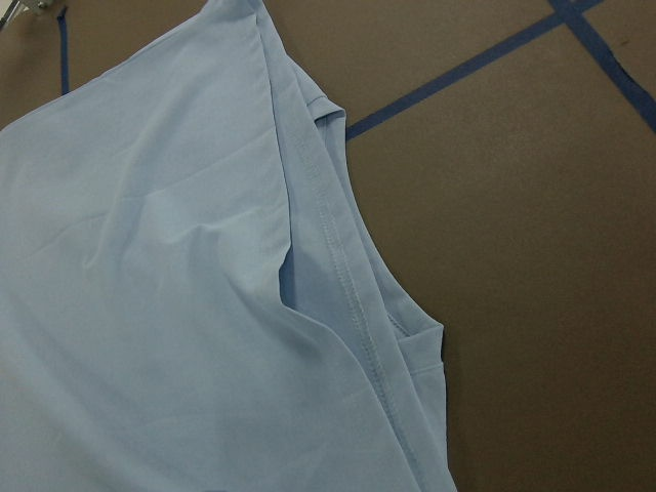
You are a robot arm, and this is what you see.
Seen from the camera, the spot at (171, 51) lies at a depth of 42.8 cm.
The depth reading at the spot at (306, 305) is 28.2 cm.
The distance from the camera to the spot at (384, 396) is 24.5 cm.
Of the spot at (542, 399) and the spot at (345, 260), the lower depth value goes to the spot at (542, 399).
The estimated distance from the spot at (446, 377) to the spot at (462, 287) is 4.7 cm.
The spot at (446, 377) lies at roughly 23.7 cm from the camera.
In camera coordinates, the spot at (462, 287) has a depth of 24.9 cm.
